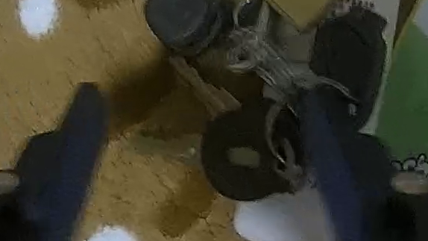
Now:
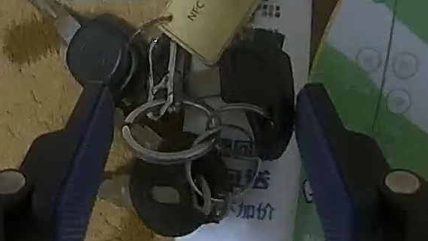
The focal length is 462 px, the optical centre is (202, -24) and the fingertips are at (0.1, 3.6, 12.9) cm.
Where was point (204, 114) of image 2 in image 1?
[285, 81]
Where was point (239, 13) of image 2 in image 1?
out of view
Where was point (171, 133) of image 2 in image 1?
[249, 98]
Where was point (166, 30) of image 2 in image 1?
out of view
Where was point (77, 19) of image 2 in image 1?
out of view
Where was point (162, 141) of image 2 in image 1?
[240, 105]
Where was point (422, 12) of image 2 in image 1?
out of view
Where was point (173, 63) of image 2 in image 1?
[263, 25]
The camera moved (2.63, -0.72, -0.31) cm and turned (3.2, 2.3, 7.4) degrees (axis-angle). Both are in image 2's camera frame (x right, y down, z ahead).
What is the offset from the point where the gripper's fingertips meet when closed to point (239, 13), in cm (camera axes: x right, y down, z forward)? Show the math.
In image 1: out of view, so can't triangulate
Depth by eye ≈ 14.7 cm
Right of the camera = (x - centre x) * depth / focal length = (239 - 202) * 14.7 / 462 = 1.2 cm
Down from the camera = (y - centre y) * depth / focal length = (13 - (-24)) * 14.7 / 462 = 1.2 cm
From the fingertips = (right, down, depth) - fingertips = (1.2, 1.2, 14.7) - (0.1, 3.6, 12.9) = (1.1, -2.4, 1.8) cm
Between the fingers? no
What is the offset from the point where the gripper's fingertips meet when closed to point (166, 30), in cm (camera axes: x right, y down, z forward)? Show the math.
In image 1: out of view, so can't triangulate
Depth by eye ≈ 15.5 cm
Right of the camera = (x - centre x) * depth / focal length = (166 - 202) * 15.5 / 462 = -1.2 cm
Down from the camera = (y - centre y) * depth / focal length = (30 - (-24)) * 15.5 / 462 = 1.8 cm
From the fingertips = (right, down, depth) - fingertips = (-1.2, 1.8, 15.5) - (0.1, 3.6, 12.9) = (-1.3, -1.8, 2.6) cm
Between the fingers? no
